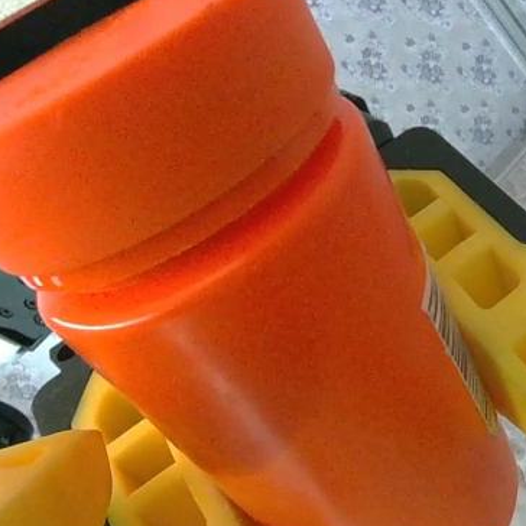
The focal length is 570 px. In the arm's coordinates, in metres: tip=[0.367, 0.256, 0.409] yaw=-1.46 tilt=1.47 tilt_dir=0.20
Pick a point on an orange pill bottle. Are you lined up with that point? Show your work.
Orange pill bottle: pixel (281, 327)
Going straight down, the gripper lands at: (332, 454)
Gap right in the picture ≈ 0.021 m (measured parallel to the ground, though from here the point appears left of the landing spot)
Gap up in the picture ≈ -0.011 m (measured parallel to the ground, though from here the point appears above the landing spot)
Picture right, in the arm's axes = (cos(yaw), sin(yaw)) = (cos(-1.46), sin(-1.46)) = (0.111, -0.994)
Picture up, in the arm's axes = (-sin(yaw), cos(yaw)) = (0.994, 0.111)
Move = gap right × picture right + gap up × picture up = 0.021 × (0.111, -0.994) + (-0.011) × (0.994, 0.111) = (-0.009, -0.022) m
Target = tip + move = (0.367, 0.256) + (-0.009, -0.022) = (0.358, 0.234) m
Length of the move = √((-0.009)² + (-0.022)²) = 0.024 m
Lined up (within 0.02 m)? 0.024 ≥ 0.02, so no
